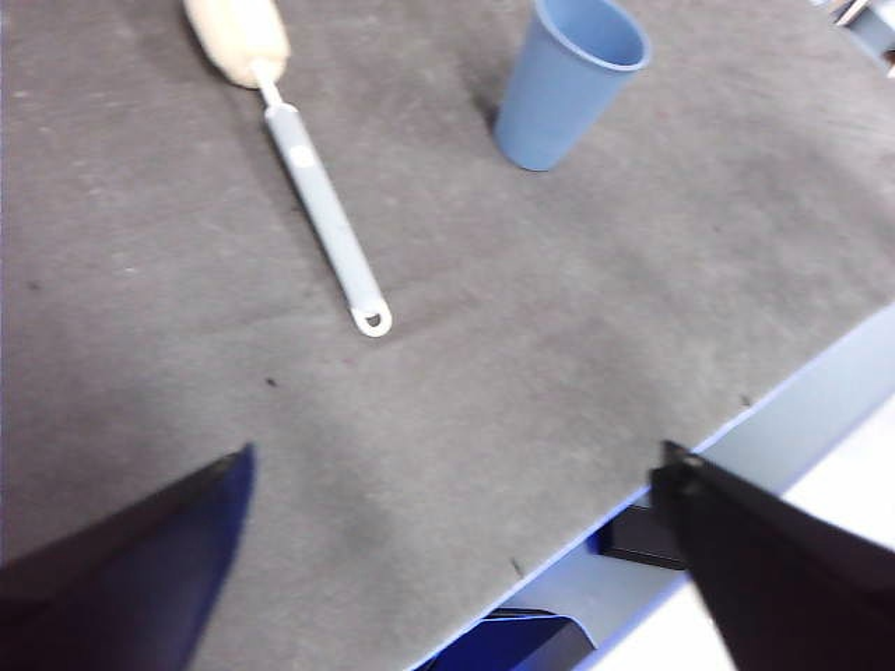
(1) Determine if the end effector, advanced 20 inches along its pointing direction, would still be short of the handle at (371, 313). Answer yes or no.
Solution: No.
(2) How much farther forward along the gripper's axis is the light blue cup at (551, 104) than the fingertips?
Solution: Approximately 352 millimeters.
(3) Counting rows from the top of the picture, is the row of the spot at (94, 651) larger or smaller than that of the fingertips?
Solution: Larger.
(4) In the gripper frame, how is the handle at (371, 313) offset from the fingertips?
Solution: Left by 50 millimeters, down by 44 millimeters and forward by 231 millimeters.
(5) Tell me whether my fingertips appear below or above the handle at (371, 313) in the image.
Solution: Below.
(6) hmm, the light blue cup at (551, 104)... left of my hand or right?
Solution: Right.
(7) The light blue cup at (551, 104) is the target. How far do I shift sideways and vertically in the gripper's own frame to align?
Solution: Right by 64 millimeters and up by 68 millimeters.
